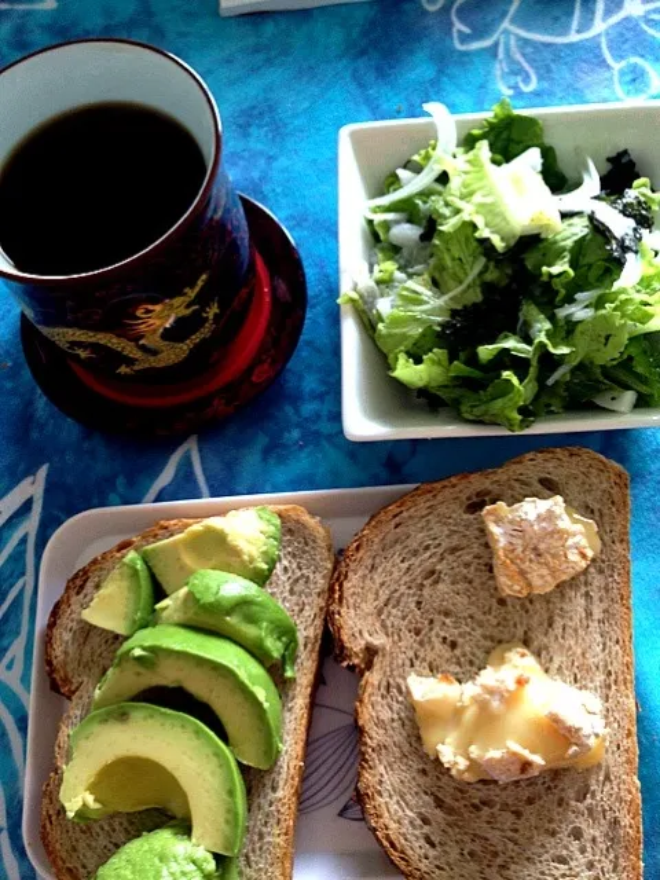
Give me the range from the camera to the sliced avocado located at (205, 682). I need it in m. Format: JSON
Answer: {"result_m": 0.414}
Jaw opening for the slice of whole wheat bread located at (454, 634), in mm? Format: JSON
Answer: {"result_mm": 83}
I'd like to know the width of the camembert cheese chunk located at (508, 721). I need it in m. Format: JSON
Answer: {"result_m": 0.055}
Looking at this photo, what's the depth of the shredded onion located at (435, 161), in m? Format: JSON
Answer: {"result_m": 0.462}
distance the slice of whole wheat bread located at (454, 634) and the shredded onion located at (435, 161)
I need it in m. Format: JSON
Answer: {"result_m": 0.150}
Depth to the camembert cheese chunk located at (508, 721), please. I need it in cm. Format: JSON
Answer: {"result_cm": 41.8}
